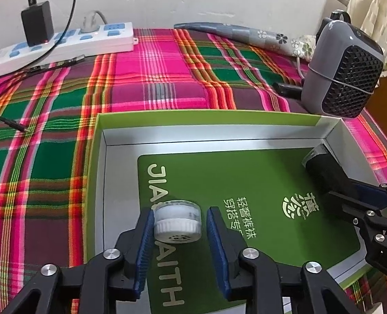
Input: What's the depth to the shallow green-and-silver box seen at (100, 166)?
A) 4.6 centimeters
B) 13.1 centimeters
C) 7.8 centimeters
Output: B) 13.1 centimeters
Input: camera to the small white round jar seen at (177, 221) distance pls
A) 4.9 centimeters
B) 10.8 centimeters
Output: B) 10.8 centimeters
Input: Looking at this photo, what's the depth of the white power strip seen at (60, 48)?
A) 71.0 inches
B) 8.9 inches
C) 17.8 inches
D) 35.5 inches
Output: B) 8.9 inches
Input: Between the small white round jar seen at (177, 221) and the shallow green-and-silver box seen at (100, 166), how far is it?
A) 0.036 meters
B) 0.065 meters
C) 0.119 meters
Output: B) 0.065 meters
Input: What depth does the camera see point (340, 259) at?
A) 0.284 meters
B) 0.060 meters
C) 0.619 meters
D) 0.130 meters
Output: D) 0.130 meters
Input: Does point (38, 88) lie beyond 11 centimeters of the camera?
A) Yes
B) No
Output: A) Yes
